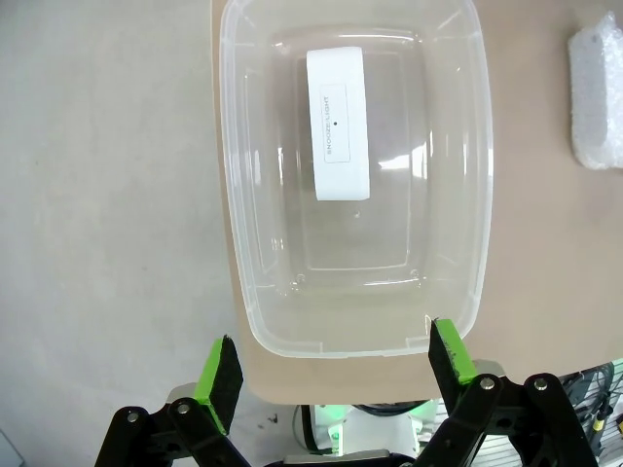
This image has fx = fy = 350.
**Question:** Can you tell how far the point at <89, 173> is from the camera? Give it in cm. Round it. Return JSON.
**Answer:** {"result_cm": 127}

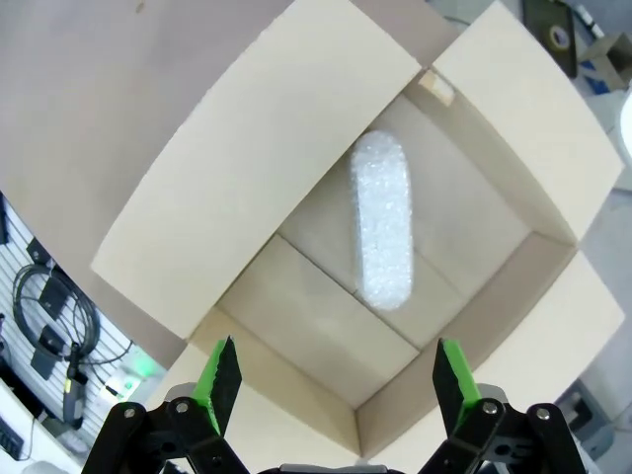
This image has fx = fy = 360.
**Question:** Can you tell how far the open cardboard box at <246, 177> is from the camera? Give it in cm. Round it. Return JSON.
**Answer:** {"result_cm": 29}

